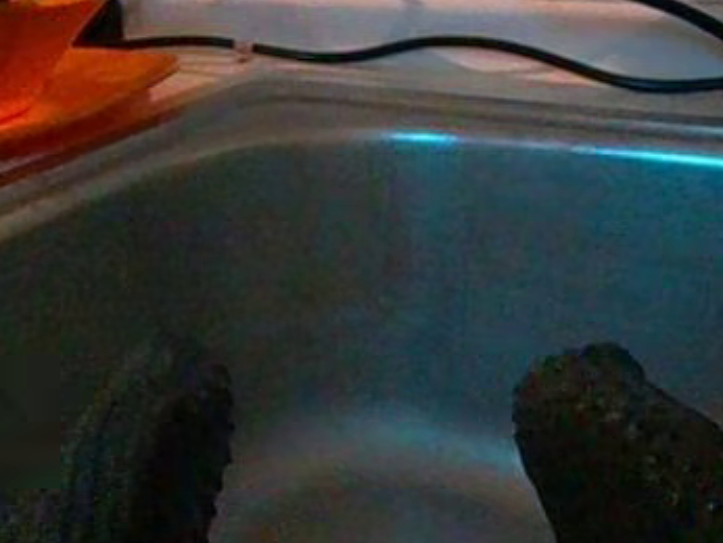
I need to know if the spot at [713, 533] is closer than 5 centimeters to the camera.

nope

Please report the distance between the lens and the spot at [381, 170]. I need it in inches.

14.3 inches

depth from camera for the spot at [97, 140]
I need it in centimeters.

35.0 centimeters

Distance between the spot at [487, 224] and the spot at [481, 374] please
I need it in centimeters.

7.0 centimeters

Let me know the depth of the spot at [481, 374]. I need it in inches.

15.0 inches

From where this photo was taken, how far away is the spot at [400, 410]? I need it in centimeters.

39.3 centimeters

